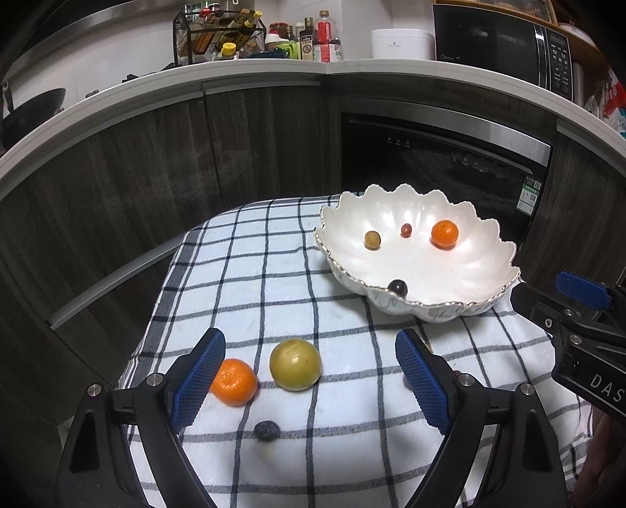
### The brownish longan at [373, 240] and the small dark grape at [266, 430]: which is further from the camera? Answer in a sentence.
Of the brownish longan at [373, 240] and the small dark grape at [266, 430], the more remote from the camera is the brownish longan.

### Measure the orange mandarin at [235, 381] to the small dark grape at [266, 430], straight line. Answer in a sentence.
A straight line from the orange mandarin at [235, 381] to the small dark grape at [266, 430] would be 0.050 m long.

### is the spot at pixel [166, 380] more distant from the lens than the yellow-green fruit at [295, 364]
no

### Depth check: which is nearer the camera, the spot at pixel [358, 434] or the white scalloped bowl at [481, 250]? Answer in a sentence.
In this photo, of the spot at pixel [358, 434] and the white scalloped bowl at [481, 250], the one closer to the camera is the spot at pixel [358, 434].

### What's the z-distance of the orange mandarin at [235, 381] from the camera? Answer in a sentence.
The orange mandarin at [235, 381] has a depth from the camera of 0.181 m.

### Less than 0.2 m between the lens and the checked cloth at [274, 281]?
no

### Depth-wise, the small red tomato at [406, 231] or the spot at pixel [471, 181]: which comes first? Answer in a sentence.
In this photo, of the small red tomato at [406, 231] and the spot at pixel [471, 181], the one closer to the camera is the small red tomato at [406, 231].

